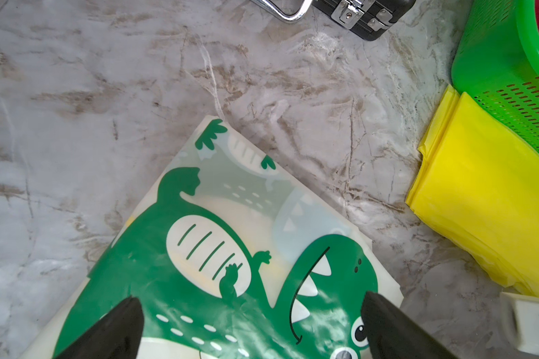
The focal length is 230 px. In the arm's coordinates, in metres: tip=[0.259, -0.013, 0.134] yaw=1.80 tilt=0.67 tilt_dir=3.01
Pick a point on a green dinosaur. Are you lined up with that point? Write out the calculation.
Green dinosaur: at (180, 261)
Spot straight below the gripper: (225, 266)
Gap right in the image: about -0.032 m
Gap up in the image: about 0.004 m
Image right, in the arm's axes = (cos(yaw), sin(yaw)) = (cos(1.80), sin(1.80)) = (-0.227, 0.974)
Image up, in the arm's axes = (-sin(yaw), cos(yaw)) = (-0.974, -0.227)
Move = gap right * image right + gap up * image up = -0.032 * (-0.227, 0.974) + 0.004 * (-0.974, -0.227) = (0.003, -0.032) m
Goal = tip + move = (0.259, -0.013) + (0.003, -0.032) = (0.262, -0.045) m
Length of the move = sqrt(0.003^2 + (-0.032)^2) = 0.032 m
Lined up (within 0.02 m)? 0.032 >= 0.02, so no
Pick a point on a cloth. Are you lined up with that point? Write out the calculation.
Cloth: at (489, 195)
Spot straight below the gripper: (225, 266)
Gap right in the image: about 0.334 m
Gap up in the image: about 0.055 m
Image right, in the arm's axes = (cos(yaw), sin(yaw)) = (cos(1.80), sin(1.80)) = (-0.227, 0.974)
Image up, in the arm's axes = (-sin(yaw), cos(yaw)) = (-0.974, -0.227)
Move = gap right * image right + gap up * image up = 0.334 * (-0.227, 0.974) + 0.055 * (-0.974, -0.227) = (-0.129, 0.313) m
Goal = tip + move = (0.259, -0.013) + (-0.129, 0.313) = (0.130, 0.300) m
Length of the move = sqrt((-0.129)^2 + 0.313^2) = 0.339 m
Lined up (within 0.02 m)? 0.339 >= 0.02, so no
